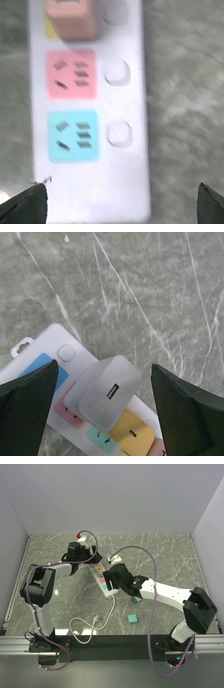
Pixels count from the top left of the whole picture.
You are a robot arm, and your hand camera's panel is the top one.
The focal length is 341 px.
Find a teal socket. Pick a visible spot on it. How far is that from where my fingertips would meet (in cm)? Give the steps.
Where the fingertips would meet: pixel (119, 194), depth ≈ 14.9 cm
Teal socket: pixel (74, 137), depth ≈ 23.0 cm
Forward = object depth − fingertip depth = 23.0 − 14.9 = 8.1 cm
Right of the fingertips ≈ -3.4 cm
Down from the fingertips ≈ -2.9 cm
Distance = √(forward² + right² + down²) = √(8.1² + (-3.4)² + (-2.9)²) = 9.3 cm
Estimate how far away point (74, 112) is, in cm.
23.1
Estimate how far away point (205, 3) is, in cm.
26.1
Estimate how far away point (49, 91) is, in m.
0.231
